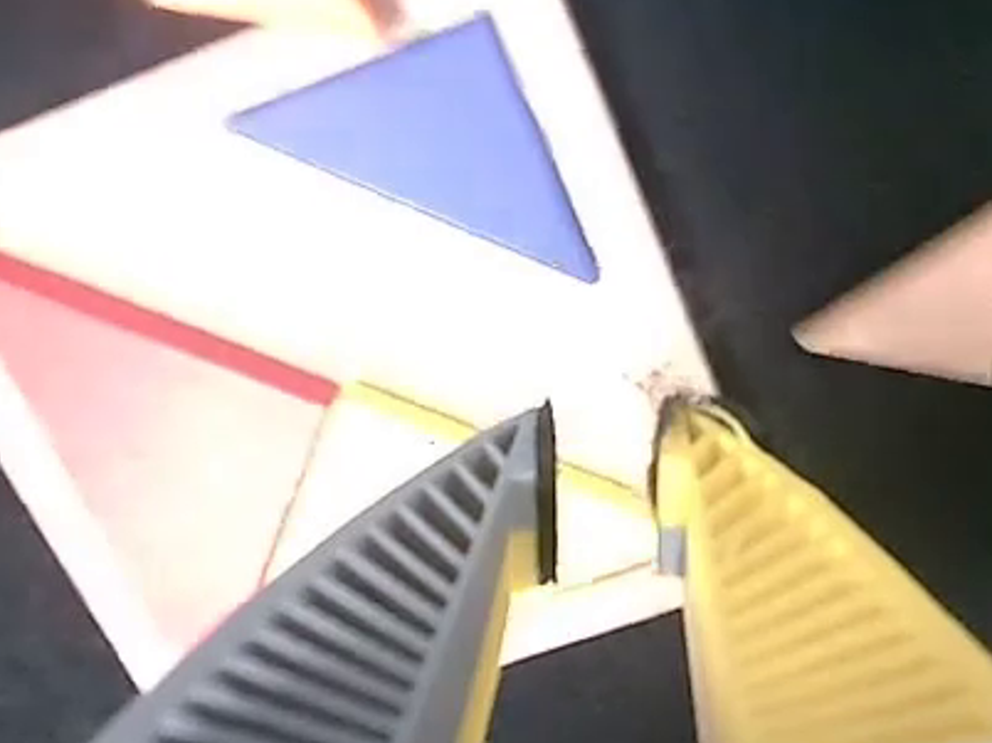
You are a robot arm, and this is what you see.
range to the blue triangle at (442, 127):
175 millimeters.
